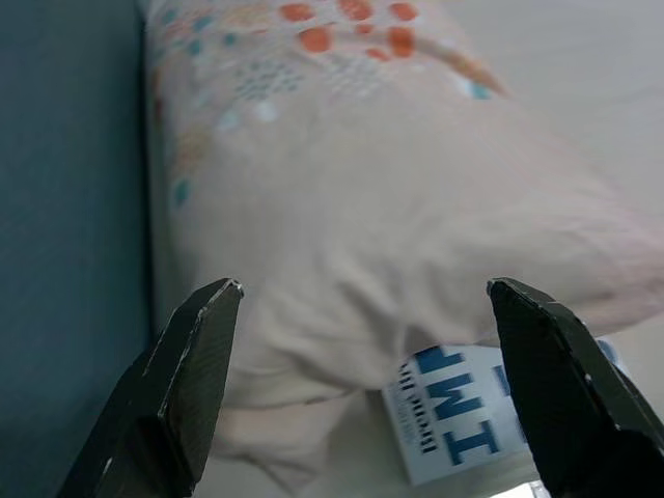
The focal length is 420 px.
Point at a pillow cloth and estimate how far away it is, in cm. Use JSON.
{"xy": [358, 173], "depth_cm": 31.4}
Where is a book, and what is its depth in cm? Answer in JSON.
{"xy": [448, 402], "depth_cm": 35.8}
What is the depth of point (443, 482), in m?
0.346
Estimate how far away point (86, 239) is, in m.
0.313
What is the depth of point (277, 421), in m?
0.309
